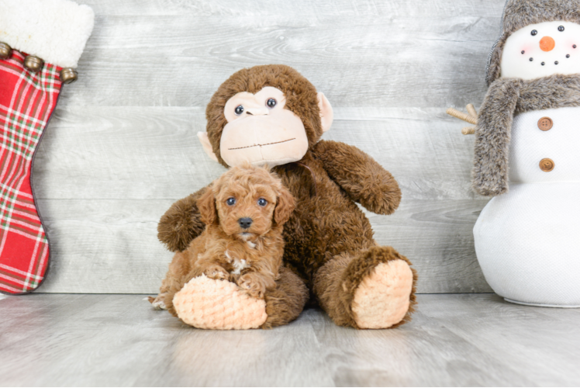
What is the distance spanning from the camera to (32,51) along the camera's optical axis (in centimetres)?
110

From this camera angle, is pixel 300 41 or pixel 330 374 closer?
pixel 330 374

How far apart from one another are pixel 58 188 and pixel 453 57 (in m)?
1.14

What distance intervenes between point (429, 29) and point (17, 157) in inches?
45.4

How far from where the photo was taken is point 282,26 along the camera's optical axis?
47.1 inches

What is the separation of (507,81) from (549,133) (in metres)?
0.15

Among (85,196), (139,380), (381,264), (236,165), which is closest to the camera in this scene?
(139,380)

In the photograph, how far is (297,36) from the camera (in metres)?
1.20

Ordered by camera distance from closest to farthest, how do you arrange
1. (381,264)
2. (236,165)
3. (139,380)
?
(139,380) → (381,264) → (236,165)

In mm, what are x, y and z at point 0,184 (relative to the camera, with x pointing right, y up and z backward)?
(-733, 25, -1104)

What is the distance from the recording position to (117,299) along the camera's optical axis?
1102 millimetres

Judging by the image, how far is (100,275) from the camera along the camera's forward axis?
1181mm

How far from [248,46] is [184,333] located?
0.78m

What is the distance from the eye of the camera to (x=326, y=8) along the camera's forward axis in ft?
3.94

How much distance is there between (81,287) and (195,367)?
0.73 m

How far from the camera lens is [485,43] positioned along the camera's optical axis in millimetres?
1219

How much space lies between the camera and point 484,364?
24.0 inches

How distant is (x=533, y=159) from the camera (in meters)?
0.94

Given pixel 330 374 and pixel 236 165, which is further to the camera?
pixel 236 165

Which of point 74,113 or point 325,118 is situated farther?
point 74,113

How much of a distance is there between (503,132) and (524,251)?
25 centimetres

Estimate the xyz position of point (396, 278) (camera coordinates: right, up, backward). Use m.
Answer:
(0.17, -0.14, -0.70)

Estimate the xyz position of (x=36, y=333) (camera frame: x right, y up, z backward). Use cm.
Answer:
(-46, -25, -78)
